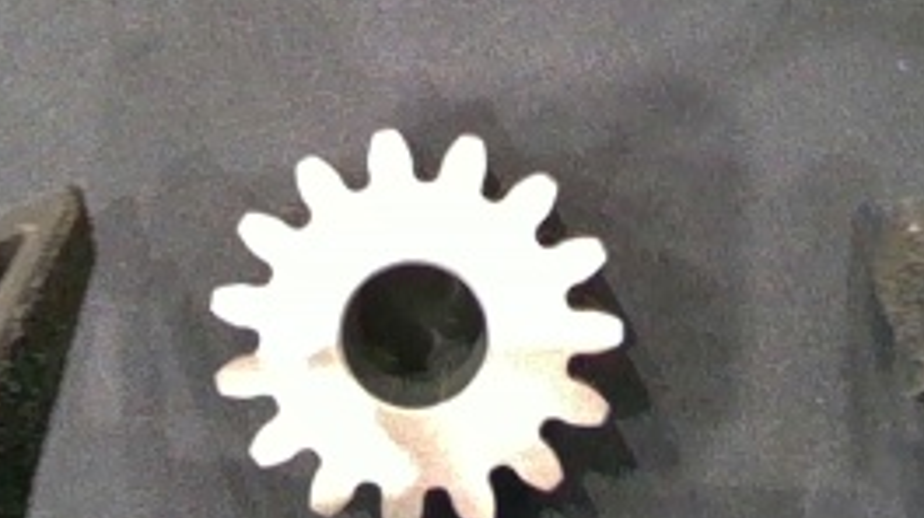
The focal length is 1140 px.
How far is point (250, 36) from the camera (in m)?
0.138
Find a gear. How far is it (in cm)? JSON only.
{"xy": [411, 316], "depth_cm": 13.8}
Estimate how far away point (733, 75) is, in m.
0.137
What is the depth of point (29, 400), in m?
0.104
